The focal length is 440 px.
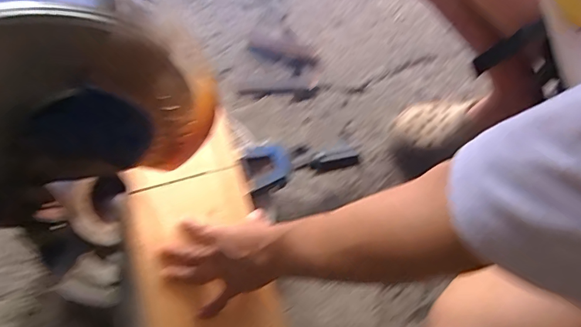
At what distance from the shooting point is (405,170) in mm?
726

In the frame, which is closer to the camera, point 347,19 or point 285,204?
point 285,204

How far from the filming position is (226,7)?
2.971 feet

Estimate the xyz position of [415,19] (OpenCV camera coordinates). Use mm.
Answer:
(252, -292, 881)

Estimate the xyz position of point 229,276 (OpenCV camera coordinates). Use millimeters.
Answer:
(-70, 129, 506)

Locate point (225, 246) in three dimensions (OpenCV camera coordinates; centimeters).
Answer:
(-7.2, 9.2, 48.7)

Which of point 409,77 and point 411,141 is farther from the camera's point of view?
point 409,77

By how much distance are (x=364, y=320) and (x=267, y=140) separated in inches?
12.77

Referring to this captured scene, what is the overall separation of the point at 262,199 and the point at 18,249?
0.375 metres

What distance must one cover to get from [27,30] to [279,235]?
267 millimetres

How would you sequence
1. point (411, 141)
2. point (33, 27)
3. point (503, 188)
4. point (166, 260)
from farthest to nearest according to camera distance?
point (411, 141) > point (166, 260) > point (33, 27) > point (503, 188)

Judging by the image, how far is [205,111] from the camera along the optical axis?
0.457m

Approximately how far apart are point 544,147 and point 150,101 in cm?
32.8

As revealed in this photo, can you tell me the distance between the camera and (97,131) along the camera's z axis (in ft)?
1.408

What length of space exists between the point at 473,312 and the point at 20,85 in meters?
0.406

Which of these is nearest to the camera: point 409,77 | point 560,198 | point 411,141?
point 560,198

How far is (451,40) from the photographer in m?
0.845

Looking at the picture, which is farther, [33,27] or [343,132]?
[343,132]

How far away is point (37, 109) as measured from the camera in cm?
38.7

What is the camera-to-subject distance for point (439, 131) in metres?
0.700

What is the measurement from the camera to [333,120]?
2.542ft

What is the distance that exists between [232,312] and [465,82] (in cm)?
57.4

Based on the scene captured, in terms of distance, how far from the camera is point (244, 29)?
87.9 centimetres
